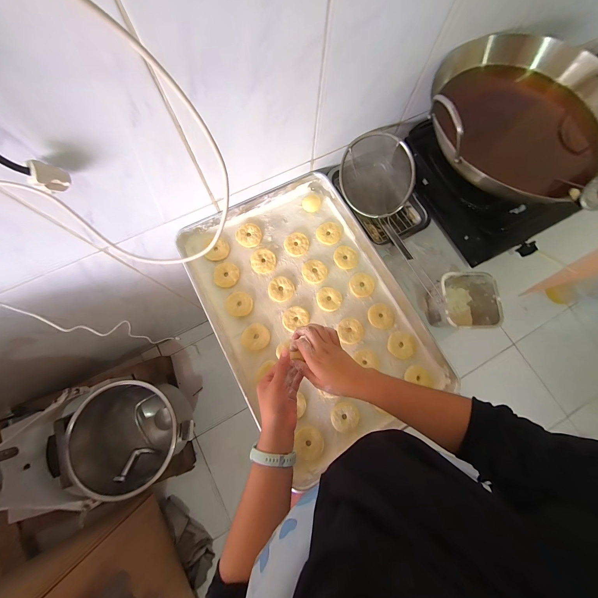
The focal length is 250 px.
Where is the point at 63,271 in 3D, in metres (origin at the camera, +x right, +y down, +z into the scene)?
(-0.481, -0.055, 0.518)

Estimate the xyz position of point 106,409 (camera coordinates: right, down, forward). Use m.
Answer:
(-0.701, 0.405, 0.922)

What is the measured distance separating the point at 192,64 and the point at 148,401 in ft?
3.73

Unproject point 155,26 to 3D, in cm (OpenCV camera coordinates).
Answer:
(-15.7, -29.7, 27.7)

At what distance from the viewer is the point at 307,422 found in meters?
0.52

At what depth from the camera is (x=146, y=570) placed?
86.0cm

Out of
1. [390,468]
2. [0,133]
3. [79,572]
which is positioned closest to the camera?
[390,468]

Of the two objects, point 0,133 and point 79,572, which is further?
point 79,572

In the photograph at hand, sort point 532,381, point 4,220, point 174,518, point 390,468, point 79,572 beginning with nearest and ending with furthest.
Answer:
point 390,468 → point 4,220 → point 79,572 → point 174,518 → point 532,381

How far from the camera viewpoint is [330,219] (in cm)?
66.0

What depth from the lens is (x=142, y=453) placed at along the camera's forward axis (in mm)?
878

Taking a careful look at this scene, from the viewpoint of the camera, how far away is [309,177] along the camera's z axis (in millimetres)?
657

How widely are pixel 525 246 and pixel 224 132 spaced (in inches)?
27.66

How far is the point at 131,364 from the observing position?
46.20 inches

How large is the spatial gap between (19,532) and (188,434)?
2.697 feet

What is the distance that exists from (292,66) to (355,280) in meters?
0.41

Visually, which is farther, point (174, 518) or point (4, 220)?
point (174, 518)

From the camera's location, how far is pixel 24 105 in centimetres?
28.6

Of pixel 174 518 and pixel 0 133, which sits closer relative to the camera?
pixel 0 133

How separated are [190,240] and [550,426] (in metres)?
1.66

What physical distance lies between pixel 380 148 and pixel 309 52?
318 millimetres

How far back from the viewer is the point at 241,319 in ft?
1.89

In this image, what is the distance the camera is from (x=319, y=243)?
63.7 cm
